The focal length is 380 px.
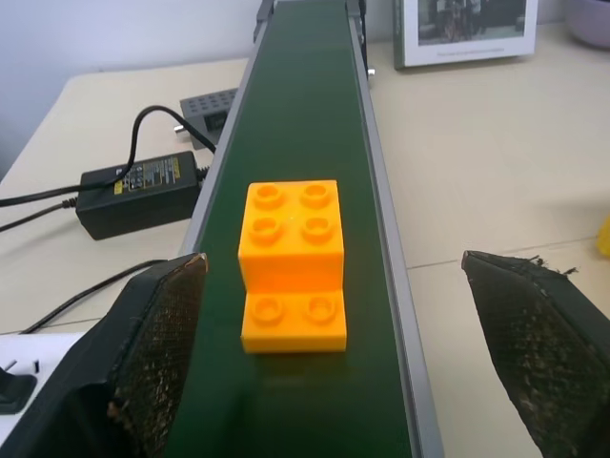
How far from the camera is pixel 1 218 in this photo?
31.9 centimetres

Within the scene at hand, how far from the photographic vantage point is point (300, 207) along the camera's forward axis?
0.13 metres

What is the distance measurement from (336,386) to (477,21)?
48.1 centimetres

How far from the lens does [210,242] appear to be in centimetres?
16.8

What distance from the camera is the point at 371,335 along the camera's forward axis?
0.424 ft

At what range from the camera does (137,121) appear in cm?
26.9

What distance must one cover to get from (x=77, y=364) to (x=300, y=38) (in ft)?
1.22

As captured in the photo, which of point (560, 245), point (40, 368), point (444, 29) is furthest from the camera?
point (444, 29)

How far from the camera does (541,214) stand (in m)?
0.27

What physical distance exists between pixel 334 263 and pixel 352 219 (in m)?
0.06

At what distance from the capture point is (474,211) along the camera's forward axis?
0.28m

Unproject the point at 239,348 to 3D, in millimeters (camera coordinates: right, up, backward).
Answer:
(-22, -41, -129)

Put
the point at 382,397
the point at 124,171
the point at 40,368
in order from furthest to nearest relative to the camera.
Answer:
the point at 124,171
the point at 40,368
the point at 382,397

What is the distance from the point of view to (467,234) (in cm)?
25.9

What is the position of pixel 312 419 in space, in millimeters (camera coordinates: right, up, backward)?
(2, -56, -110)

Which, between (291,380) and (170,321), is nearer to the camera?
(170,321)

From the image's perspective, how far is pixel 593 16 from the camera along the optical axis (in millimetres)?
459

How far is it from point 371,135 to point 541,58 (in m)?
0.39

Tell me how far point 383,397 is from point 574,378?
6.2cm

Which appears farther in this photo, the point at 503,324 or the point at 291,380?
the point at 291,380

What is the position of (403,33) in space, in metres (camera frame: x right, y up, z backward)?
(0.116, 0.233, -0.440)

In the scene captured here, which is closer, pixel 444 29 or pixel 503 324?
pixel 503 324

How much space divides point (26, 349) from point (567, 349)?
0.775ft
